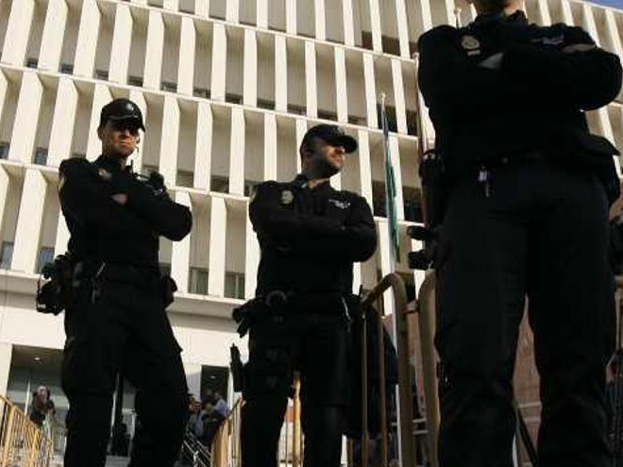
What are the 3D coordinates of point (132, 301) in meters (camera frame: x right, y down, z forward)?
(-0.86, 0.33, 3.64)

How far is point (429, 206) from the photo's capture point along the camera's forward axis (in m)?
2.46

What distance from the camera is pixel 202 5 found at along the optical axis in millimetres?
29838

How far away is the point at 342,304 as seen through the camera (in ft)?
12.4

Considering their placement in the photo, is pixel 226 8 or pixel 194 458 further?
pixel 226 8

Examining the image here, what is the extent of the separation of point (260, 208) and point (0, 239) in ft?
76.0

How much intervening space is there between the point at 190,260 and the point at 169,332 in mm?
22659

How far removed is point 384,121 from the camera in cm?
1352

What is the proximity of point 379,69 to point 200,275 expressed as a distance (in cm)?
1169

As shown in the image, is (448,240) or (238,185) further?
(238,185)

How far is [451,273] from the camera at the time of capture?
2.15 meters

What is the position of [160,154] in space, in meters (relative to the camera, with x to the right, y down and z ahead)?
(-5.32, -2.81, 26.65)

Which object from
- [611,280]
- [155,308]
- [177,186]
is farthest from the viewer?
[177,186]

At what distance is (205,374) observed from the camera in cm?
2576

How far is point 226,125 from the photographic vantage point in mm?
28553

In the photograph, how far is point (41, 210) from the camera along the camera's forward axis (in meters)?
25.4

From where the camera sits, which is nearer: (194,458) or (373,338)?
(373,338)

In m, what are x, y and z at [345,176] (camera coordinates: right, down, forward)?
(1.27, -2.14, 28.14)

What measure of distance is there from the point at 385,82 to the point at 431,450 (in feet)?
96.0

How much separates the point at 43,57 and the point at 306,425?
2613 centimetres

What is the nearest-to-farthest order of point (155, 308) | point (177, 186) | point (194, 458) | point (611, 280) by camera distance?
point (611, 280) < point (155, 308) < point (194, 458) < point (177, 186)

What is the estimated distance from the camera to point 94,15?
92.1 ft

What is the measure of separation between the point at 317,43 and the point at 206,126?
6.10 metres
